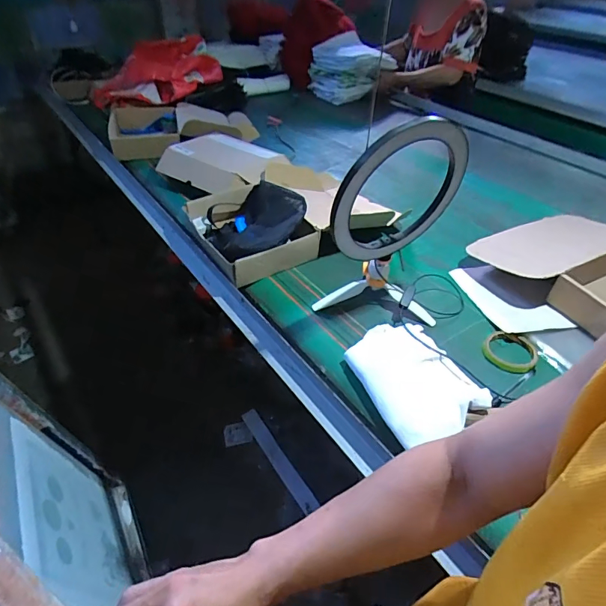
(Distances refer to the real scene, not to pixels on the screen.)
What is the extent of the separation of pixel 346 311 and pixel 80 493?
85.7 centimetres

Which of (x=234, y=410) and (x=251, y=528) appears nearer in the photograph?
(x=251, y=528)

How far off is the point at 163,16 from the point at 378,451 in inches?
93.10

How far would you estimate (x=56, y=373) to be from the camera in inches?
64.70

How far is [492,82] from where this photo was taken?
2.016m

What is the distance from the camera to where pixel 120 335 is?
70.90 inches

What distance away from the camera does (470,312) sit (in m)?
0.828

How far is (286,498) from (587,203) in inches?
50.91

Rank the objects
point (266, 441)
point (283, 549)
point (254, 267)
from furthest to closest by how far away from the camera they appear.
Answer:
point (266, 441), point (254, 267), point (283, 549)

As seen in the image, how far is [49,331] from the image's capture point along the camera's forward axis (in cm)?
174.6

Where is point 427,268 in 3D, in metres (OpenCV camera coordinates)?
(0.283, -0.078, 0.957)

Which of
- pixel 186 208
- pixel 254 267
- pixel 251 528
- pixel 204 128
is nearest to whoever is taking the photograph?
pixel 254 267

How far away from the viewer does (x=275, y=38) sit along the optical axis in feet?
5.569

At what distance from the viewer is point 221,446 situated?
153.3cm

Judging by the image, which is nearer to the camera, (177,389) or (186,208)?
(186,208)

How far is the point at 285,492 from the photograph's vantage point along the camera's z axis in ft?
4.645

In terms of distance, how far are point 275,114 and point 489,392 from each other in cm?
125.4

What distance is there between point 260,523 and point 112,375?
2.492 ft

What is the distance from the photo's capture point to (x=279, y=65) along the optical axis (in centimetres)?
175.2

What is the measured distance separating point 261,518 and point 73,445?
2.047ft

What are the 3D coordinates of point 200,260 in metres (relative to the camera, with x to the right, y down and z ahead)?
(-0.228, -0.095, 0.929)

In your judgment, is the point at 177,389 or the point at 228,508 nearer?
the point at 228,508

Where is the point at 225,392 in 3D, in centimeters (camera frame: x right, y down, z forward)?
(-30.1, 34.4, 161.6)
